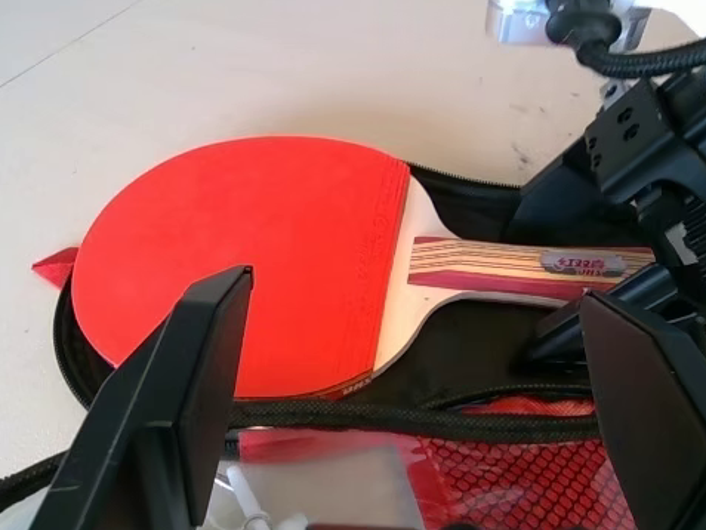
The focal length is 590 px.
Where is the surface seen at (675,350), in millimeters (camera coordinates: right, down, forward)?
(53, 14, 94)

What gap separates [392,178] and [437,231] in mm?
38

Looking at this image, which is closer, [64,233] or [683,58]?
[683,58]

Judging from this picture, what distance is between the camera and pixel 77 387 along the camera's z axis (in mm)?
237

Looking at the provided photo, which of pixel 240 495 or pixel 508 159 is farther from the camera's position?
pixel 508 159

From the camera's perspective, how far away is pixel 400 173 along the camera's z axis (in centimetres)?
28.7

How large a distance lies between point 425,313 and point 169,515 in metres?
0.16

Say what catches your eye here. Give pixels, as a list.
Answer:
- grey-white charm (243, 526)

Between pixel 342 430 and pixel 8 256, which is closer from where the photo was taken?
pixel 342 430

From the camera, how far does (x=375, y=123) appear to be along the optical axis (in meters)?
0.34

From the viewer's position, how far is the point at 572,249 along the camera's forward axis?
0.24 meters

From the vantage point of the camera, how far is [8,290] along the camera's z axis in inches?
11.39

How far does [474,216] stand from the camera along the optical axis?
29.0 centimetres

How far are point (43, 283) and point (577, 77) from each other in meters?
0.32

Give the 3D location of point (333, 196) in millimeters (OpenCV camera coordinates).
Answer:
(-9, -33, 280)

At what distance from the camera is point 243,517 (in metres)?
0.21

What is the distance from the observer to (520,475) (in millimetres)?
202

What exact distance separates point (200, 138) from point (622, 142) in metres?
0.24
